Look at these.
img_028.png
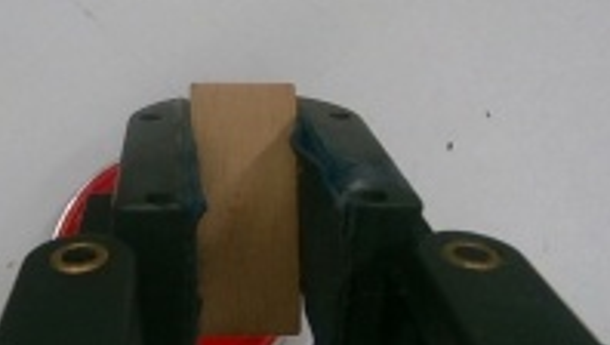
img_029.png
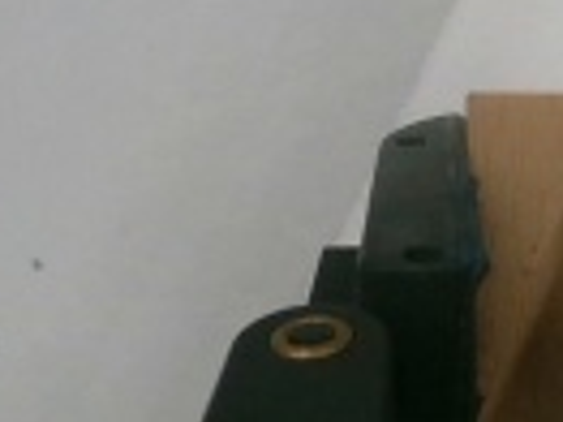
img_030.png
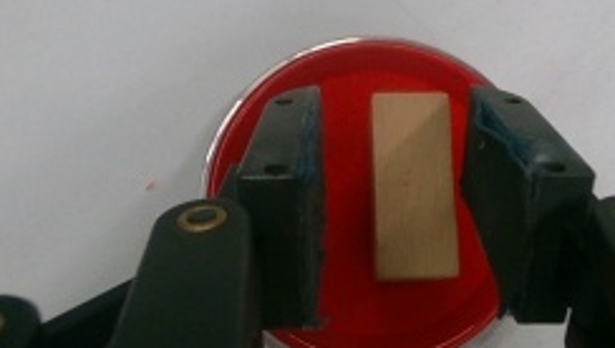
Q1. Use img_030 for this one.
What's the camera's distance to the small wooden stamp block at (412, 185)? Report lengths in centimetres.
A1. 9.9 cm.

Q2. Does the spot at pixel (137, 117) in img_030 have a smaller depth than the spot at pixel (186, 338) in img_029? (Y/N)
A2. Y.

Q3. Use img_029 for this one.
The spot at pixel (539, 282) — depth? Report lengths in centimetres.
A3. 9.9 cm.

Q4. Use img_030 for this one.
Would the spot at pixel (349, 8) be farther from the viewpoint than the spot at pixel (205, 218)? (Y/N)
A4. Y.

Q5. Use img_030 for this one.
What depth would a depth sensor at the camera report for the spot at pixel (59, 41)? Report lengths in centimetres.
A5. 15.5 cm.

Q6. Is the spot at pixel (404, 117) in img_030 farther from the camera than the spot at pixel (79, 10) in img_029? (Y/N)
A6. N.

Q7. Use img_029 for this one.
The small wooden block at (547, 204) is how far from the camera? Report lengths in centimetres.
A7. 10.1 cm.

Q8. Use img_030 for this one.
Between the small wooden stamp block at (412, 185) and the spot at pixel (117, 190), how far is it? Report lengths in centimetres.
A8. 8.2 cm.

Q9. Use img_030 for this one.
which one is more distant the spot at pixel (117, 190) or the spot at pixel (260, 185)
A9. The spot at pixel (117, 190).

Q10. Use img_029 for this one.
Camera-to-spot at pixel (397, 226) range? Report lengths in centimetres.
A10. 9.0 cm.

